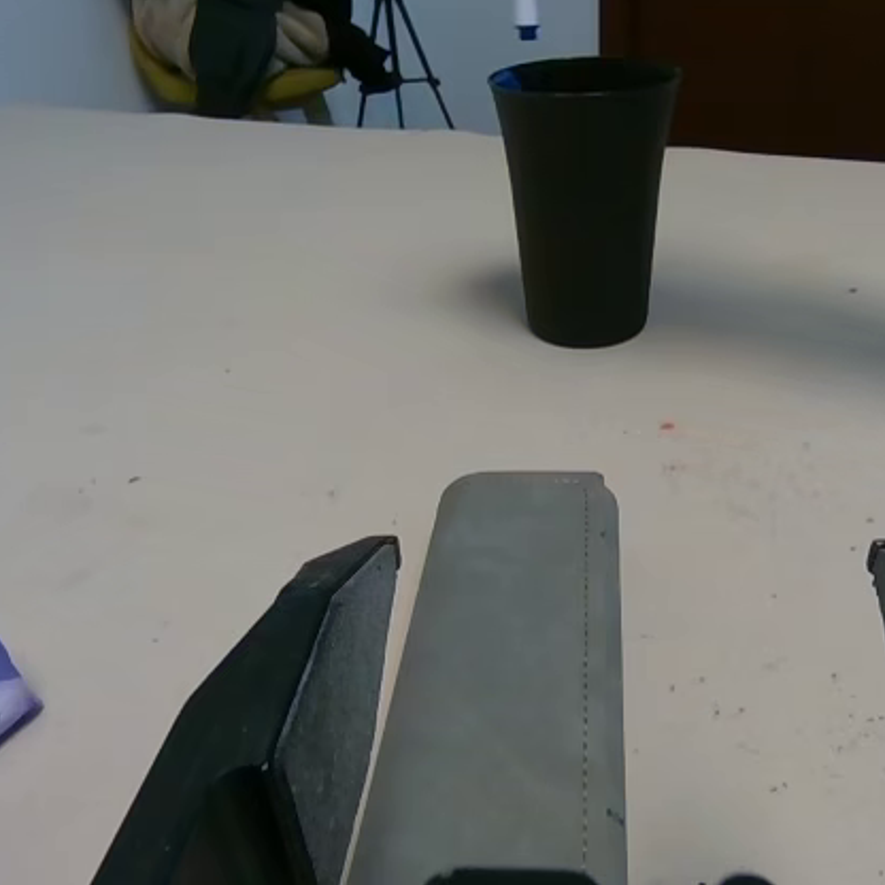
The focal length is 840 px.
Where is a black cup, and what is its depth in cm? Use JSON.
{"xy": [581, 120], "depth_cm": 32.6}
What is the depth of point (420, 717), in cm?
19.5
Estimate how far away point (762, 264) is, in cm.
47.1
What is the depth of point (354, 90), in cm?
209.1
